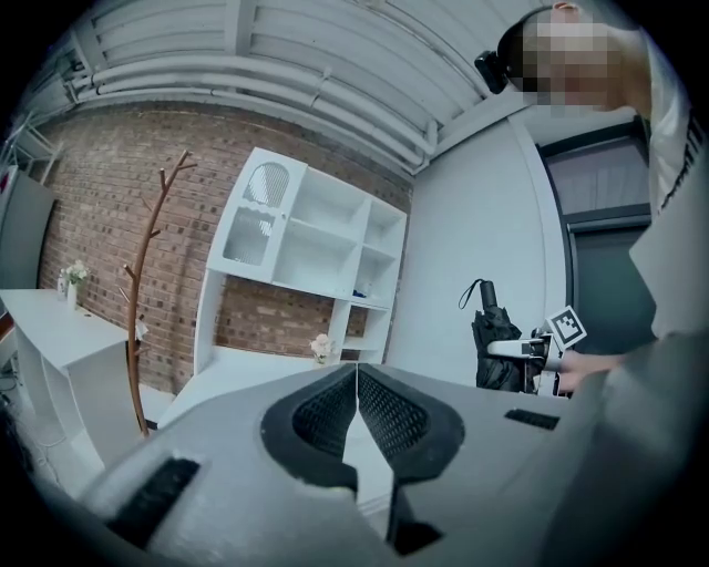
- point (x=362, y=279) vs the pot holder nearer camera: no pot holder visible
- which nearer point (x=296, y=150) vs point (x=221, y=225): point (x=221, y=225)
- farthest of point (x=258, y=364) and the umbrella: point (x=258, y=364)
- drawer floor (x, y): drawer floor not visible
